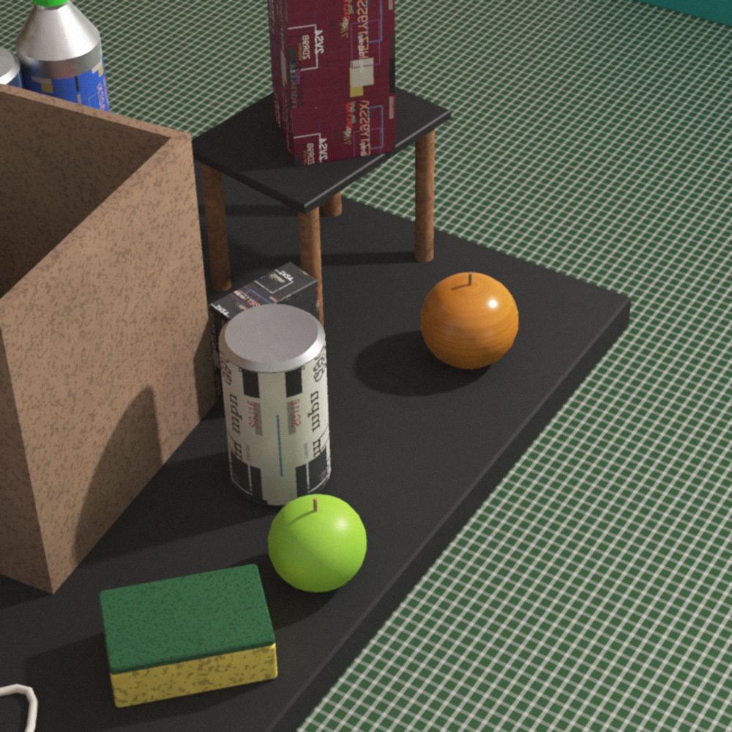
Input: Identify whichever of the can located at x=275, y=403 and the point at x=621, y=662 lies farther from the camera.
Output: point at x=621, y=662
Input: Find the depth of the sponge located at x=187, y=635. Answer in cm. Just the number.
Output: 99.7
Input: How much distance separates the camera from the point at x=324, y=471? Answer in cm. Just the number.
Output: 112.8
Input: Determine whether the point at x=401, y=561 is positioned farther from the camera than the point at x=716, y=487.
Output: No
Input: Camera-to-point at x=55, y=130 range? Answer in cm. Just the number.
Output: 110.6
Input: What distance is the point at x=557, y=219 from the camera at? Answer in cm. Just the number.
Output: 281.9
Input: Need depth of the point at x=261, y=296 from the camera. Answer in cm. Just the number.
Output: 116.8
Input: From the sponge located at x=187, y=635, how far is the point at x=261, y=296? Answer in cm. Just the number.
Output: 26.7
